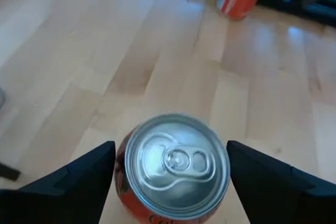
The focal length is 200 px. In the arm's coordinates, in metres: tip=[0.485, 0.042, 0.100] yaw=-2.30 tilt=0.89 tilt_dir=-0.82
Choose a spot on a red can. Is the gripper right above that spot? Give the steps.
Red can: at (174, 163)
Where the gripper would land: (168, 149)
Error right in the image ≈ 0.001 m
Error up in the image ≈ -0.011 m
Image right, in the arm's axes = (cos(yaw), sin(yaw)) = (cos(-2.30), sin(-2.30)) = (-0.666, -0.746)
Image up, in the arm's axes = (-sin(yaw), cos(yaw)) = (0.746, -0.666)
Move = error right × image right + error up × image up = 0.001 × (-0.666, -0.746) + (-0.011) × (0.746, -0.666) = (-0.009, 0.007) m
Goal = tip + move = (0.485, 0.042) + (-0.009, 0.007) = (0.476, 0.049) m
Distance to move = √((-0.009)² + 0.007²) = 0.011 m
Lined up (within 0.02 m)? 0.011 < 0.02, so yes
